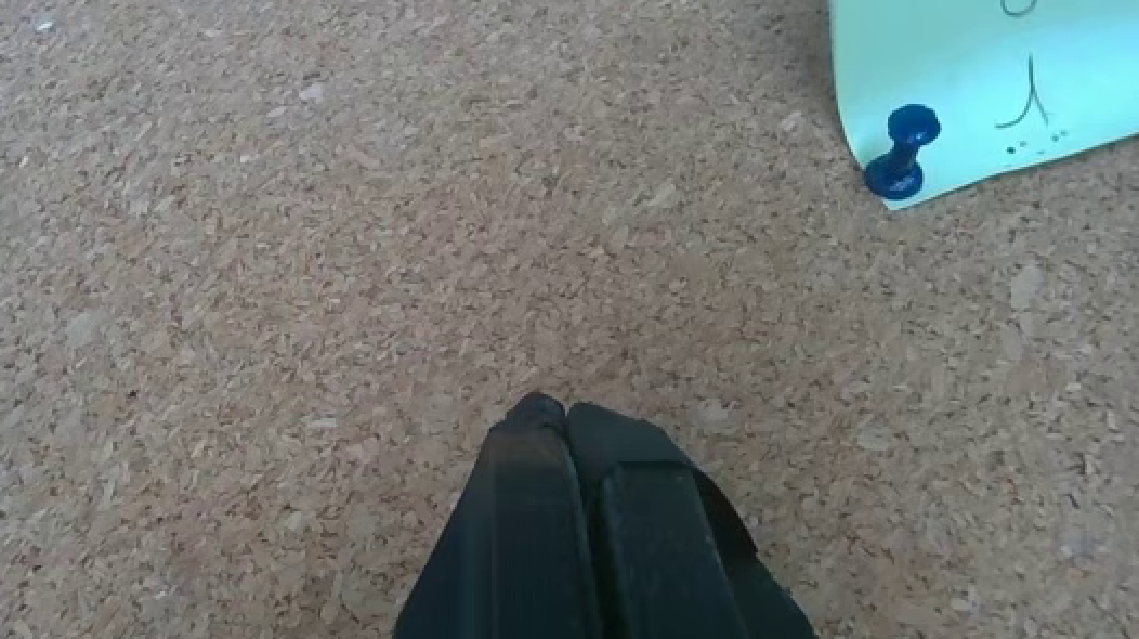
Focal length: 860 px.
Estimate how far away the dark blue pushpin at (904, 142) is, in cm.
11.4
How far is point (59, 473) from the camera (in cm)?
11.1
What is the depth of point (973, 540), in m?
0.10
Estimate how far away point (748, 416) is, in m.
0.11
